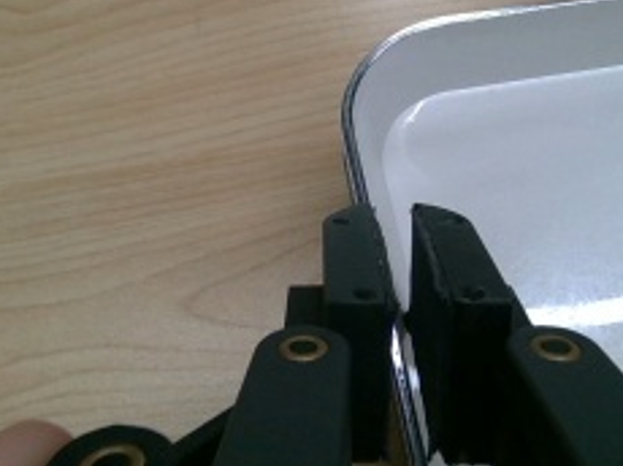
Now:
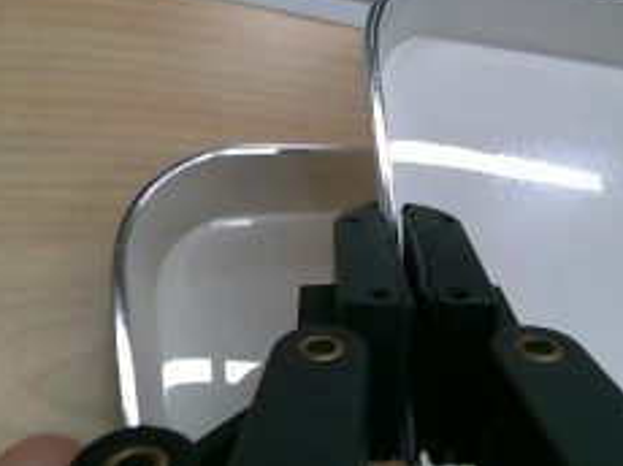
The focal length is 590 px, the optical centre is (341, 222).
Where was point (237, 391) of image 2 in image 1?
hidden
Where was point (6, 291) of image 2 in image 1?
[265, 224]
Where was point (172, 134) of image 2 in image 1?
hidden
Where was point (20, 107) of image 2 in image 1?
[235, 81]
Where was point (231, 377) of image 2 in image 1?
hidden
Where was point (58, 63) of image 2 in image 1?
[254, 39]
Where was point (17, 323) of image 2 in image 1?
[280, 247]
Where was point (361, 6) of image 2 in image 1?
out of view
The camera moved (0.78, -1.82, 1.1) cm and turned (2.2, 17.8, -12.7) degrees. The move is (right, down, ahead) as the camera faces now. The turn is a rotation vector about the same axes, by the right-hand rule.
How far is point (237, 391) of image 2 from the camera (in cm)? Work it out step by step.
Match in image 1: hidden, so can't triangulate
Depth by eye ~ 11.7 cm
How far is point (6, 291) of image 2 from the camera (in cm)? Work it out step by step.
Match in image 1: (265, 224)
Lens distortion: small
Without the rotation = (265, 224) rotated by (-2.2, -17.8, 12.7) degrees = (65, 208)
Disparity in y = 208 - 291 = -83 px
Pixels from centre = 208 - 222 = -14 px
Depth = (focal length * move down - pixels from centre * move ahead) / disparity = (590 * (-1.82) - (-14) * 1.1) / (-83) = (-1073.8 - (-15.4)) / (-83) = -1058.4 / (-83) = 12.8 cm
